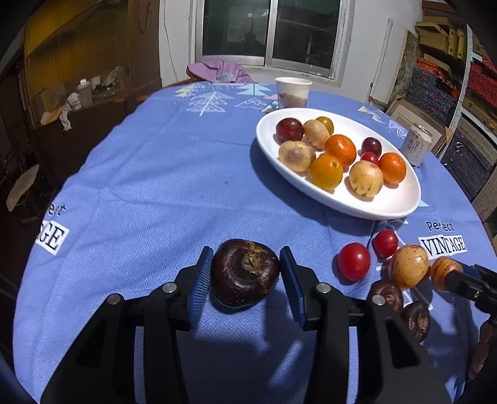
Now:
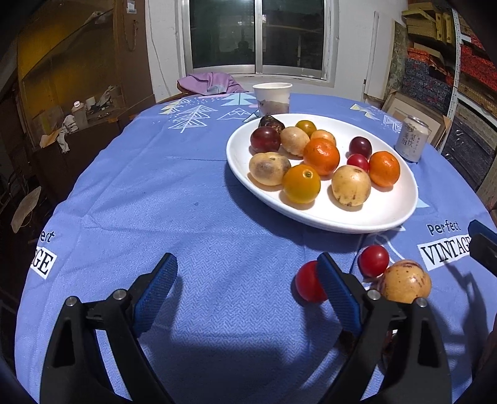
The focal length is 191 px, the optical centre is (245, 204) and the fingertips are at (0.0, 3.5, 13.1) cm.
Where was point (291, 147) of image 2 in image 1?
[313, 138]
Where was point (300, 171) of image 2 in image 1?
[328, 161]
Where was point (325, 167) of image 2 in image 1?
[344, 160]
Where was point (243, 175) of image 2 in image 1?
[275, 159]
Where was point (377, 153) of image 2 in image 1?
[388, 153]
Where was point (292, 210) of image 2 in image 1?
[322, 194]
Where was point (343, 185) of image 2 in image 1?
[361, 178]
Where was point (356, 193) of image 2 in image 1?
[372, 185]
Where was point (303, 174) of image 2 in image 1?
[331, 163]
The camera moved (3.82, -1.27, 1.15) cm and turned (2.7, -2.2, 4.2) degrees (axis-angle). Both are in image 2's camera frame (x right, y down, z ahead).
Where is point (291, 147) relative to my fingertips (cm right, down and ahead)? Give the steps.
Match in image 1: (313, 138)
Lens distortion: too large to triangulate
Estimated depth ≈ 23.5 cm
Right of the camera ≈ 5.9 cm
Down from the camera ≈ -7.5 cm
From the fingertips = (right, down, depth) - fingertips = (5.9, -7.5, 23.5) - (0.0, 3.5, 13.1) = (5.9, -11.0, 10.4) cm
Is that point where the fingertips would close? no
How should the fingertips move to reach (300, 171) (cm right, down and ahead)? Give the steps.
Match in image 1: (328, 161)
Lens distortion: too large to triangulate
Estimated depth ≈ 16.5 cm
Right of the camera ≈ 4.9 cm
Down from the camera ≈ -3.0 cm
From the fingertips = (right, down, depth) - fingertips = (4.9, -3.0, 16.5) - (0.0, 3.5, 13.1) = (4.9, -6.5, 3.4) cm
Is that point where the fingertips would close? no
